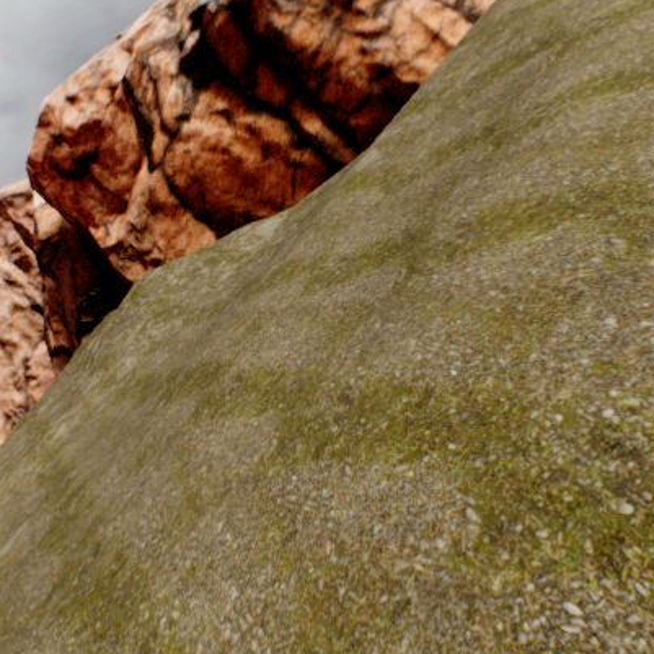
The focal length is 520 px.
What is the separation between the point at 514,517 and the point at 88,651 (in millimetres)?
4498

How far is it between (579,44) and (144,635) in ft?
38.3

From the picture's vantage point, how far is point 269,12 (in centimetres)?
1852

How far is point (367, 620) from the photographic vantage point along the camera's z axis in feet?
12.2

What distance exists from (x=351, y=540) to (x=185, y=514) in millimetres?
2834

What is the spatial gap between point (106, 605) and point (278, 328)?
16.2 ft

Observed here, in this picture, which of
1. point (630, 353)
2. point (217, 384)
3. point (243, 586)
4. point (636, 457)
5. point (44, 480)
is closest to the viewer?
point (636, 457)

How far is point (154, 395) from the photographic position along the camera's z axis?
12.5 meters

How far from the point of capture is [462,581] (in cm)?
355

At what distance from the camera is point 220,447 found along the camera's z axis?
7.19 m

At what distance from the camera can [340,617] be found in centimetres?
384

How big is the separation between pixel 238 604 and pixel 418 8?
19.6 meters

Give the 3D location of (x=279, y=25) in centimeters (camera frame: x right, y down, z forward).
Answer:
(-181, -1144, 1864)

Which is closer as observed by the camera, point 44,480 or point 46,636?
point 46,636

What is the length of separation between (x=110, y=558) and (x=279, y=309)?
16.8ft

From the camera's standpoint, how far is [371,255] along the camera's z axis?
30.4 feet

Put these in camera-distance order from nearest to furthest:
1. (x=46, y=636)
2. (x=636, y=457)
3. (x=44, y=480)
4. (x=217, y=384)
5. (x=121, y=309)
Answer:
(x=636, y=457)
(x=46, y=636)
(x=217, y=384)
(x=44, y=480)
(x=121, y=309)

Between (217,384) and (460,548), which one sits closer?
(460,548)

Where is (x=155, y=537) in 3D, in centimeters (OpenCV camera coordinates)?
(-209, 250, 641)

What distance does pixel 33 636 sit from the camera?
22.0 ft

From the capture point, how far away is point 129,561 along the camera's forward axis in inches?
251

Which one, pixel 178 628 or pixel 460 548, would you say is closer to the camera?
pixel 460 548

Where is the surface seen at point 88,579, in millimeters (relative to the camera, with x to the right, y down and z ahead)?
(-3074, 3206, 6798)
